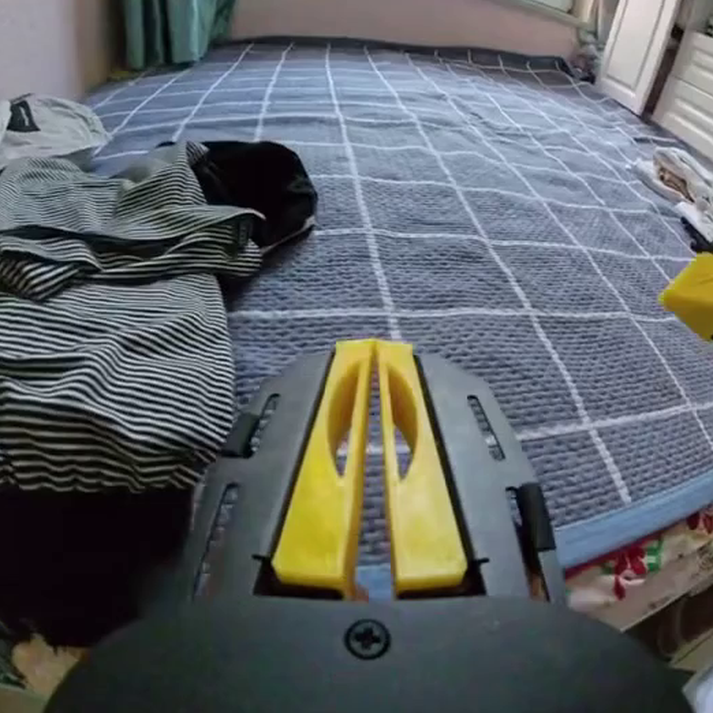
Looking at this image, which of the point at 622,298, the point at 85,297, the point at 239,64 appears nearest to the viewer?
the point at 85,297

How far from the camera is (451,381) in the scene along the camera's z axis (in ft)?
0.335

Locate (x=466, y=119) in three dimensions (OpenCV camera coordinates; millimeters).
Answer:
(284, -618, 861)

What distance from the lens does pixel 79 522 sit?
0.218 meters

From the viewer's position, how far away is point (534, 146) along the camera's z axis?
31.99 inches

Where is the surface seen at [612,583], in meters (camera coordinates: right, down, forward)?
(0.201, 0.184, 0.232)

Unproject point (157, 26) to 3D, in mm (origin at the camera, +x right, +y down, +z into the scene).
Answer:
(-738, -1176, 956)

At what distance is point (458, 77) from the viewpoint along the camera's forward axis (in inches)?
47.03

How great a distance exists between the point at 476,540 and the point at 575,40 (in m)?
2.343

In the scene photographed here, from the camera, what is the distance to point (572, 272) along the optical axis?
0.488 m

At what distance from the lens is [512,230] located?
1.772 ft

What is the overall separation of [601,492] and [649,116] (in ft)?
5.859

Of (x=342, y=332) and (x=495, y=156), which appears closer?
(x=342, y=332)

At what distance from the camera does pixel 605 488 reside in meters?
0.281

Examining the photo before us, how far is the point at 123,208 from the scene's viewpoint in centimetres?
32.9

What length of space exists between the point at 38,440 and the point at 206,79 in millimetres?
1247

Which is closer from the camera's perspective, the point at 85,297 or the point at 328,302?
the point at 85,297

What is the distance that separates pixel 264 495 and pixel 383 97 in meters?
1.097

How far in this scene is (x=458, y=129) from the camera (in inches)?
31.50

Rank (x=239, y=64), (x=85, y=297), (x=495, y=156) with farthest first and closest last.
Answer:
(x=239, y=64) > (x=495, y=156) > (x=85, y=297)

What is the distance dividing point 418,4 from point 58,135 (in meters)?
1.615

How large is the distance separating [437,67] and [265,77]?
2.405 ft

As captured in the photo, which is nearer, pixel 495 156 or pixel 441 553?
pixel 441 553
